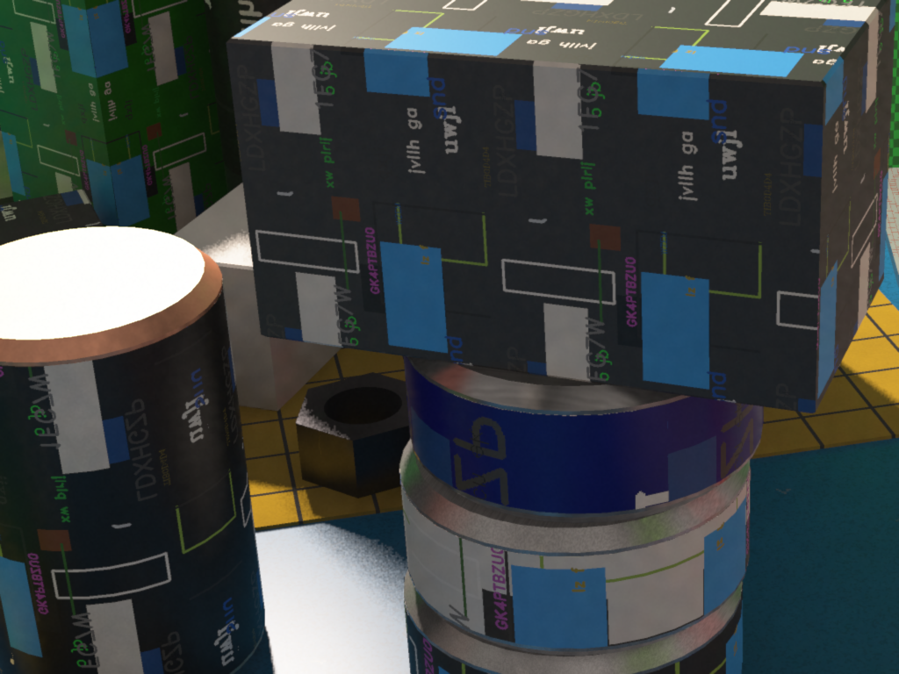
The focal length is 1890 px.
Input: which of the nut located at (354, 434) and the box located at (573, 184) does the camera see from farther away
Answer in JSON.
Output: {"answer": "nut"}
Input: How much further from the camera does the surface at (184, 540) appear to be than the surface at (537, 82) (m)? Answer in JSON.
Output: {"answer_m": 0.083}
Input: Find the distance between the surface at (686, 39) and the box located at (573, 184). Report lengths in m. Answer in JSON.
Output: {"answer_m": 0.038}
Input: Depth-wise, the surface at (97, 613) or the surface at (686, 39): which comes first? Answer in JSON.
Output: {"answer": "surface at (686, 39)"}
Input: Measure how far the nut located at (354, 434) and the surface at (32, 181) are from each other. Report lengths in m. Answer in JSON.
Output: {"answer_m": 0.250}
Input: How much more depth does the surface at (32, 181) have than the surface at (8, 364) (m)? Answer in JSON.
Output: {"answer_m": 0.319}
